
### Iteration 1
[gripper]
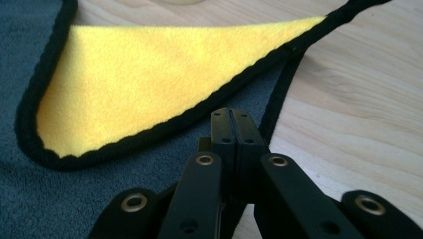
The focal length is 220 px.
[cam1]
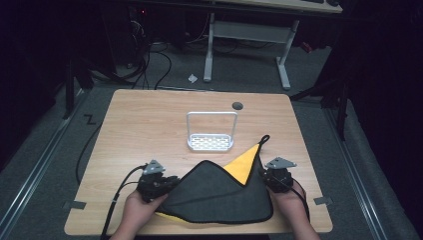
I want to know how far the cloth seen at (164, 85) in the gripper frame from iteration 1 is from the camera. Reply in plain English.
Depth: 12.6 cm.

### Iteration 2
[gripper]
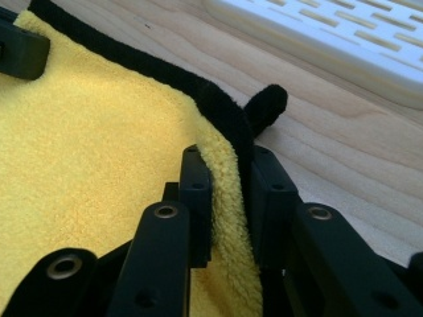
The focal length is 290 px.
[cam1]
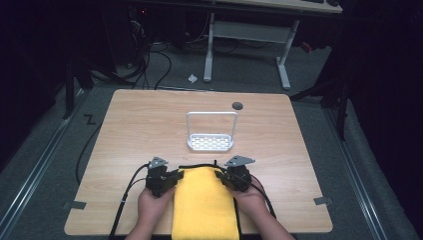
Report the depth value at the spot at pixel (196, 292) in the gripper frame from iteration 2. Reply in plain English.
It's roughly 8.6 cm from the lens.
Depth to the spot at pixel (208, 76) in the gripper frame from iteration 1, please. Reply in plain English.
It's 13.4 cm away.
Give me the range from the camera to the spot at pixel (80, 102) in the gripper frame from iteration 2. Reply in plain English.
Roughly 13.0 cm.
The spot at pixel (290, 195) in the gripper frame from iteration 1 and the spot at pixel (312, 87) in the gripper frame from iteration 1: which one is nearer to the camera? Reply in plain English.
Going with the spot at pixel (290, 195) in the gripper frame from iteration 1.
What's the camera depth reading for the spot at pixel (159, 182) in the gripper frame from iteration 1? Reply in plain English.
It's roughly 9.5 cm from the lens.
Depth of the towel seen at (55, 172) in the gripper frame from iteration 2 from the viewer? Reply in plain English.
11.4 cm.
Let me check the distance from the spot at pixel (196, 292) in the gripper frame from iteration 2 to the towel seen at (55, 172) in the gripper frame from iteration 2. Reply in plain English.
It's about 7.4 cm.
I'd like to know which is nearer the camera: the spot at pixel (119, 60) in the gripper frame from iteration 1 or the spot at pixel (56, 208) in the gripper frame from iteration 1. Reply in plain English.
That would be the spot at pixel (56, 208) in the gripper frame from iteration 1.
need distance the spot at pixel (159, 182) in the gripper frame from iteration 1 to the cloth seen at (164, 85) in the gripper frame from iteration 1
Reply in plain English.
Roughly 5.7 cm in a straight line.
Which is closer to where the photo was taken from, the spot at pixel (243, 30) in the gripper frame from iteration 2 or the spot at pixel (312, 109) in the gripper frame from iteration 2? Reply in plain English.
The spot at pixel (312, 109) in the gripper frame from iteration 2.
